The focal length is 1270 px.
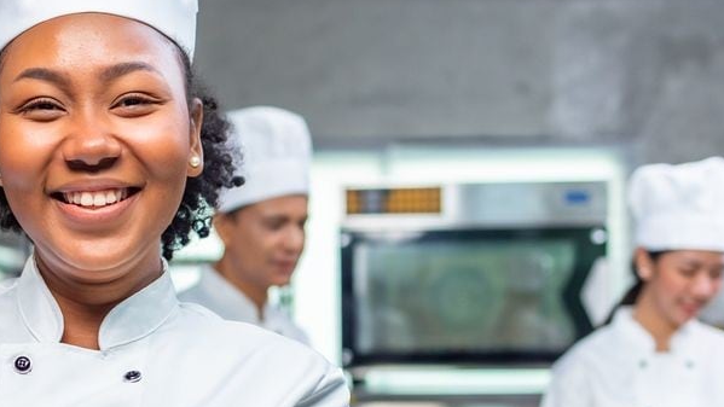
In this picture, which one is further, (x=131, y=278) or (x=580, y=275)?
(x=580, y=275)

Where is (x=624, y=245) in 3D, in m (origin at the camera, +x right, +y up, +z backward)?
(0.94, -0.15, -4.71)

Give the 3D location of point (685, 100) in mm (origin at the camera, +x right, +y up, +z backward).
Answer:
(1231, 390, -5061)

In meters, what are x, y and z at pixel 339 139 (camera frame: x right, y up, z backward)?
(-0.09, 0.25, -4.94)

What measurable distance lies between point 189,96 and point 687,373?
7.28 feet

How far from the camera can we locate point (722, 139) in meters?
5.06

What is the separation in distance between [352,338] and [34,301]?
3.06 metres

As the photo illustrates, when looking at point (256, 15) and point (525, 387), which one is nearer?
point (525, 387)

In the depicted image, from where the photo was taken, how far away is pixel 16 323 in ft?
3.71

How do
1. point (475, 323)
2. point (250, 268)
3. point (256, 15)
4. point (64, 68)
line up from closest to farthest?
point (64, 68), point (250, 268), point (475, 323), point (256, 15)

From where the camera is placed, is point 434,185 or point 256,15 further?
point 256,15

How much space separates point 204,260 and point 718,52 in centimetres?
217

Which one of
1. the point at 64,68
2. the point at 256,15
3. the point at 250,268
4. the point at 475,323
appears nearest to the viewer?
the point at 64,68

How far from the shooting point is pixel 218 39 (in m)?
5.02

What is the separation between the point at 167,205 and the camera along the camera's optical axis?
1.08 m

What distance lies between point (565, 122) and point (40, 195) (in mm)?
4135

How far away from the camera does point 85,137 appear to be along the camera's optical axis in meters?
1.02

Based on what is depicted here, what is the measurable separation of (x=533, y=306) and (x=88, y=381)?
10.5 ft

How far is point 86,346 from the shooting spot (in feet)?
3.77

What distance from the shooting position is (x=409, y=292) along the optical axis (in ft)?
13.8

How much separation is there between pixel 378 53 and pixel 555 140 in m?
0.77

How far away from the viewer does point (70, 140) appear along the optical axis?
1.02 m

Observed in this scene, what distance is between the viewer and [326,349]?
4.76 metres
